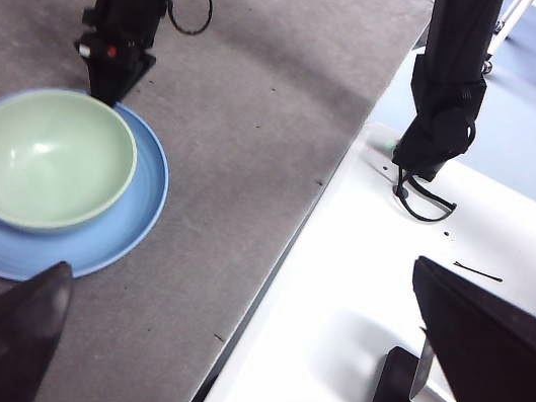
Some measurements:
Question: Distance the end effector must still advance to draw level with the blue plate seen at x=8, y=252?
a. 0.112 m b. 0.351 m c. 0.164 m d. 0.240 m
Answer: d.

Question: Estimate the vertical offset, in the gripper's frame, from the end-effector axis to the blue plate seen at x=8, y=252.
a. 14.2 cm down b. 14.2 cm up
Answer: a.

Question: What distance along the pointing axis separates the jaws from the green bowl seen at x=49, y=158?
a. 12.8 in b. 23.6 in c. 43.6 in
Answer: a.

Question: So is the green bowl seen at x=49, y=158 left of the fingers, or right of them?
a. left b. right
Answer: a.

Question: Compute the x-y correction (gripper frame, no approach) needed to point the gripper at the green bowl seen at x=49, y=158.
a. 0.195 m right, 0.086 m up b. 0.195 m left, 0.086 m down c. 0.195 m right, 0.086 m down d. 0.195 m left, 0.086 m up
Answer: b.

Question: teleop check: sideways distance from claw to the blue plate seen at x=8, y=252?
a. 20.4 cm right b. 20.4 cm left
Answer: b.

